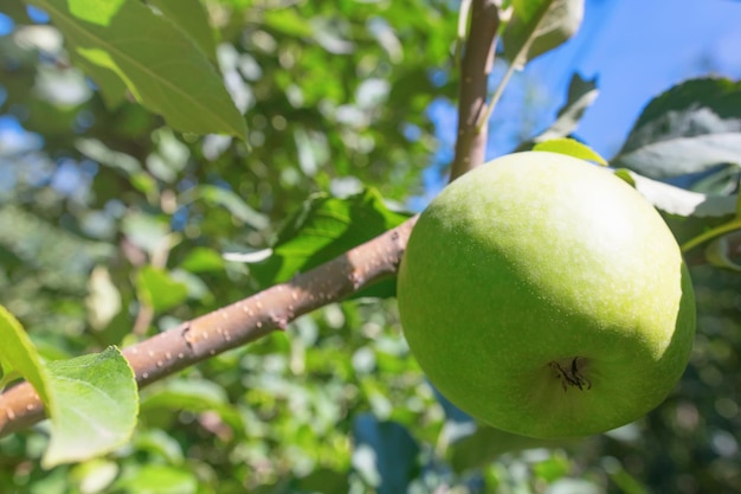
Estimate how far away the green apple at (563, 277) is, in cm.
23.1
